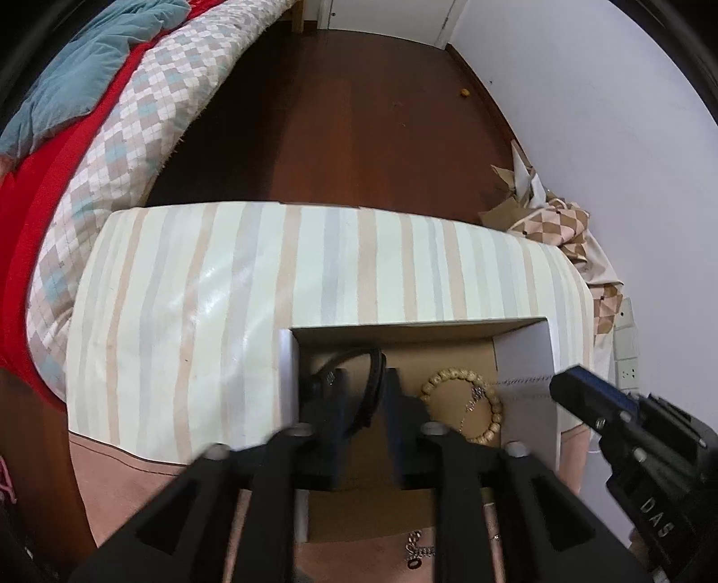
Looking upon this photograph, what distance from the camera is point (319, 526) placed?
120mm

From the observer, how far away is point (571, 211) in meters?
0.517

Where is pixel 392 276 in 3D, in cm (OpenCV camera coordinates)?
(2.6, -2.3, 22.3)

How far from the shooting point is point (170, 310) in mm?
182

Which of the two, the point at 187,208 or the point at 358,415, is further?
the point at 187,208

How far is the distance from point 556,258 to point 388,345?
0.788 ft

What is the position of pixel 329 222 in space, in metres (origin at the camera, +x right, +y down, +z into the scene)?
(-0.027, -0.069, 0.226)

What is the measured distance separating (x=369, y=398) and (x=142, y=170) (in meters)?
0.368

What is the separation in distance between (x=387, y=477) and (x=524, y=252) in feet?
0.844

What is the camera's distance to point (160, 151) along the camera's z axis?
0.831ft

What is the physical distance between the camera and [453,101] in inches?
40.92

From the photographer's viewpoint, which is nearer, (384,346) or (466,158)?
(384,346)

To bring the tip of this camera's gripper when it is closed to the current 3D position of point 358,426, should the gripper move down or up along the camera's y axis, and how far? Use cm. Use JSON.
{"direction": "down", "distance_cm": 5.2}

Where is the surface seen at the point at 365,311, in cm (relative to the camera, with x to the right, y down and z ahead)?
(0.3, 0.6, 21.1)

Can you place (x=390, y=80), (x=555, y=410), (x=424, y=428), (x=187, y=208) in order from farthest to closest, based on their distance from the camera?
(x=390, y=80) → (x=187, y=208) → (x=555, y=410) → (x=424, y=428)

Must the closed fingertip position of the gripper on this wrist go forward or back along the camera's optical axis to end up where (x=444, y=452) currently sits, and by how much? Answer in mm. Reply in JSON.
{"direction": "back", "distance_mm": 63}

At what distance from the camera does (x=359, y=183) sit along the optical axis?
779mm

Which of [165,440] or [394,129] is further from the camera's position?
[394,129]

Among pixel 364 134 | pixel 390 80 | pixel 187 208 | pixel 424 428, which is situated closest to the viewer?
pixel 424 428

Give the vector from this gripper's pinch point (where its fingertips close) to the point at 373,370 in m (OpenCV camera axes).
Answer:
(0.009, 0.012, 0.058)

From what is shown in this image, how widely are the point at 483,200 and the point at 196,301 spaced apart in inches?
37.60

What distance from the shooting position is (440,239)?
242 mm

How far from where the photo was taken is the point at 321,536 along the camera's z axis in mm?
108

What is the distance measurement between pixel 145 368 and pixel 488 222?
0.803m

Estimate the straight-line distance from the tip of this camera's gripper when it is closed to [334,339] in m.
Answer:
0.044

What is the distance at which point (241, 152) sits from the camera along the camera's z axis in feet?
2.413

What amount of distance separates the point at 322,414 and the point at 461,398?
0.153 m
